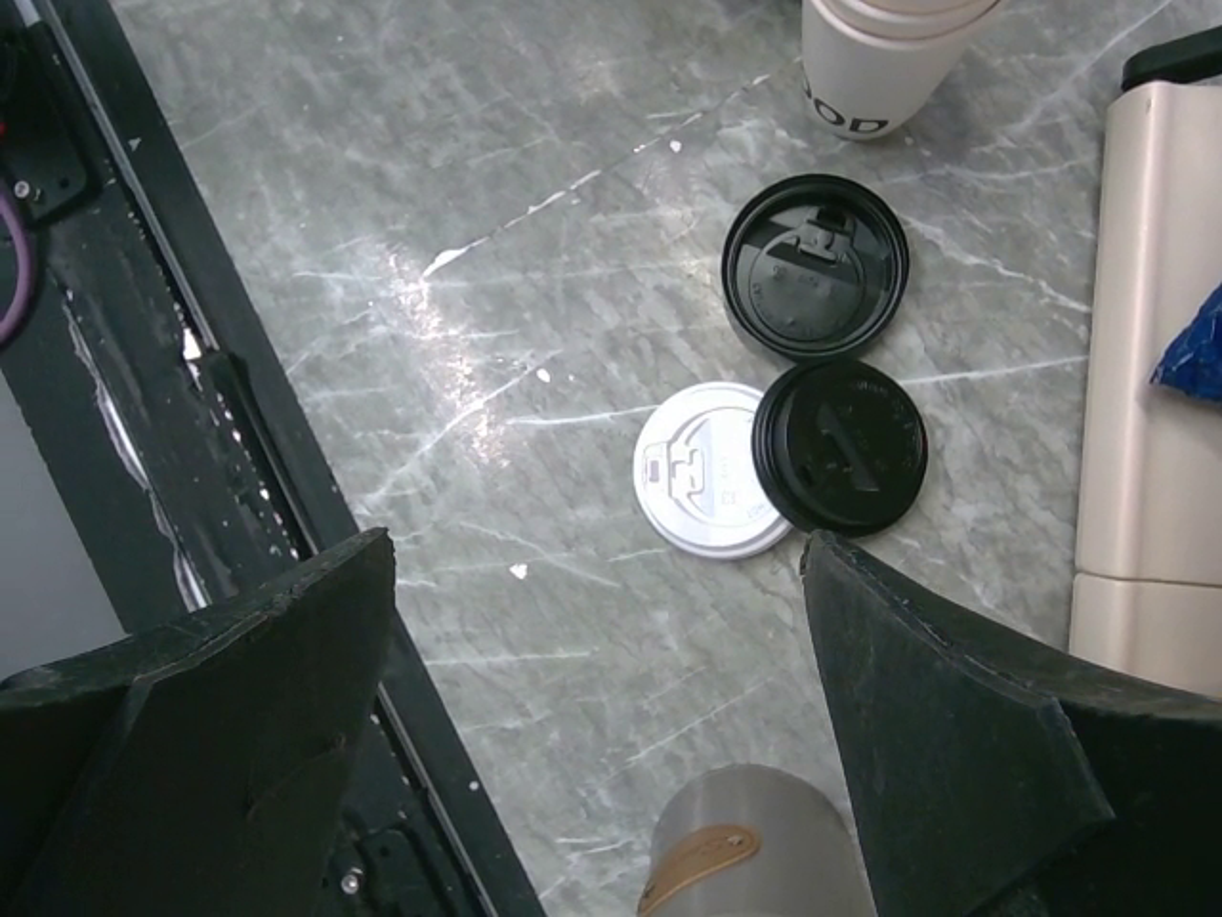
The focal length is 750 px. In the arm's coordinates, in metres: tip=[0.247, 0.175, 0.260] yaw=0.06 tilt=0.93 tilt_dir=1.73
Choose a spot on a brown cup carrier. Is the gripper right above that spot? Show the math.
Brown cup carrier: pixel (711, 849)
Going straight down, the gripper lands at: (678, 515)
Error right in the picture ≈ 0.018 m
Error up in the picture ≈ -0.135 m
Picture right, in the arm's axes = (cos(yaw), sin(yaw)) = (cos(0.06), sin(0.06)) = (0.998, 0.060)
Picture up, in the arm's axes = (-sin(yaw), cos(yaw)) = (-0.060, 0.998)
Move = error right × picture right + error up × picture up = 0.018 × (0.998, 0.060) + (-0.135) × (-0.060, 0.998) = (0.026, -0.134) m
New position = tip + move = (0.247, 0.175) + (0.026, -0.134) = (0.273, 0.041) m
Length of the move = √(0.026² + (-0.134)²) = 0.136 m
Lined up (within 0.02 m)? 0.136 ≥ 0.02, so no
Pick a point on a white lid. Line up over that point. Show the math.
White lid: pixel (701, 497)
Going straight down, the gripper lands at: (678, 515)
Error right in the picture ≈ 0.012 m
Error up in the picture ≈ 0.009 m
Picture right, in the arm's axes = (cos(yaw), sin(yaw)) = (cos(0.06), sin(0.06)) = (0.998, 0.060)
Picture up, in the arm's axes = (-sin(yaw), cos(yaw)) = (-0.060, 0.998)
Move = error right × picture right + error up × picture up = 0.012 × (0.998, 0.060) + 0.009 × (-0.060, 0.998) = (0.011, 0.010) m
New position = tip + move = (0.247, 0.175) + (0.011, 0.010) = (0.258, 0.185) m
Length of the move = √(0.011² + 0.010²) = 0.015 m
Lined up already (within 0.02 m)? 0.015 < 0.02, so yes
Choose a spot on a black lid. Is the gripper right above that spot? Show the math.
Black lid: pixel (816, 249)
Going straight down, the gripper lands at: (678, 515)
Error right in the picture ≈ 0.070 m
Error up in the picture ≈ 0.136 m
Picture right, in the arm's axes = (cos(yaw), sin(yaw)) = (cos(0.06), sin(0.06)) = (0.998, 0.060)
Picture up, in the arm's axes = (-sin(yaw), cos(yaw)) = (-0.060, 0.998)
Move = error right × picture right + error up × picture up = 0.070 × (0.998, 0.060) + 0.136 × (-0.060, 0.998) = (0.062, 0.140) m
New position = tip + move = (0.247, 0.175) + (0.062, 0.140) = (0.309, 0.315) m
Length of the move = √(0.062² + 0.140²) = 0.153 m
Lined up (within 0.02 m)? 0.153 ≥ 0.02, so no
